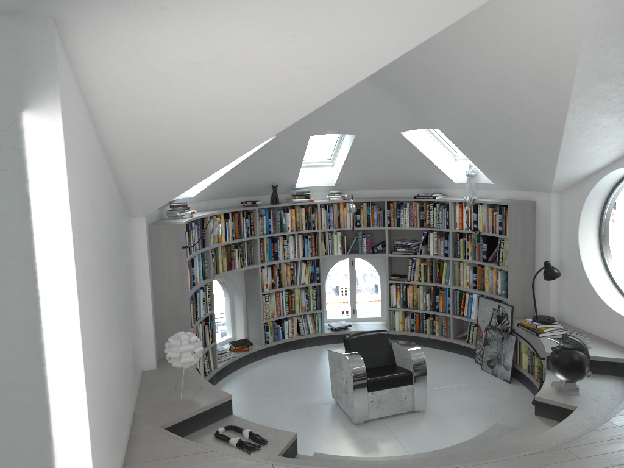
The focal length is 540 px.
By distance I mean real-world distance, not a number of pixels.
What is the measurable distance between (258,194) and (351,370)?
3014 millimetres

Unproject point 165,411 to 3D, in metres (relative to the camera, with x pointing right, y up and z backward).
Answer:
(-1.16, -1.54, -4.29)

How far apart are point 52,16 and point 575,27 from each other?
2.69m

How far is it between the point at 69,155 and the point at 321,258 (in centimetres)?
531

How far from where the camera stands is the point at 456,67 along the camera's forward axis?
4309 millimetres

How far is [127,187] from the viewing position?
4.30 meters

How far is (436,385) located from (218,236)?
3122 millimetres

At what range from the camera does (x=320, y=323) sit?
7702 mm

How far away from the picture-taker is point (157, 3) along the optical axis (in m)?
2.37

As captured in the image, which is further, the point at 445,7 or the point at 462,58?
the point at 462,58

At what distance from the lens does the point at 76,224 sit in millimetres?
2564

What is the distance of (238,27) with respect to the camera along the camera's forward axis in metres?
2.59

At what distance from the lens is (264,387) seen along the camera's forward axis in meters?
6.35

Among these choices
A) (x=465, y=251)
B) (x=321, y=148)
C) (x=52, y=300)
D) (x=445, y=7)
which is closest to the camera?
(x=52, y=300)

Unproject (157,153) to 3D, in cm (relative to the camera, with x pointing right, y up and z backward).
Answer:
(-108, 45, -379)

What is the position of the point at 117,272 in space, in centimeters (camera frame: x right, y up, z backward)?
(-139, -39, -386)

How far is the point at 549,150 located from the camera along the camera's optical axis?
4882 mm

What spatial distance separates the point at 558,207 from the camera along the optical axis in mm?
6044

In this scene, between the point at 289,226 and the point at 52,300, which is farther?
the point at 289,226

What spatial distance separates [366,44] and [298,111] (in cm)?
75

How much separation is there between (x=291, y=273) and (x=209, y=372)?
1768 mm

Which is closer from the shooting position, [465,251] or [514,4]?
[514,4]

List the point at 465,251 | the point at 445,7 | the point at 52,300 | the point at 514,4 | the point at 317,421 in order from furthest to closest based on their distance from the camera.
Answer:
the point at 465,251
the point at 317,421
the point at 514,4
the point at 445,7
the point at 52,300
